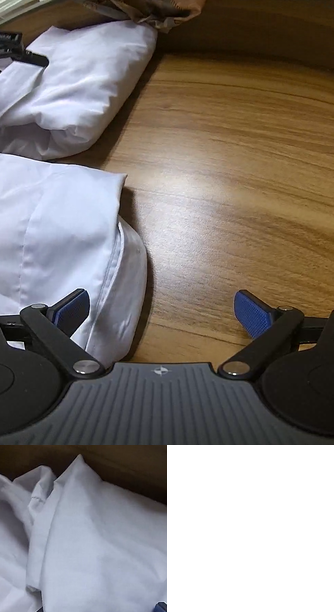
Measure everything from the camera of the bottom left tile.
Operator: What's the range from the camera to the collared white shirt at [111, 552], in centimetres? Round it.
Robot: 14
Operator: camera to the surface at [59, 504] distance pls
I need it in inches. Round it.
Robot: 6
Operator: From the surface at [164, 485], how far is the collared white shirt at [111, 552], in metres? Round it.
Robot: 0.12
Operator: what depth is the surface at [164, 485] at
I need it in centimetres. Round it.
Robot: 22
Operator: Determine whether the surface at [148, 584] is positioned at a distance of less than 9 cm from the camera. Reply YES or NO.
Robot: NO
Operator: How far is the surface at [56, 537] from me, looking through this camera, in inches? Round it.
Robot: 6
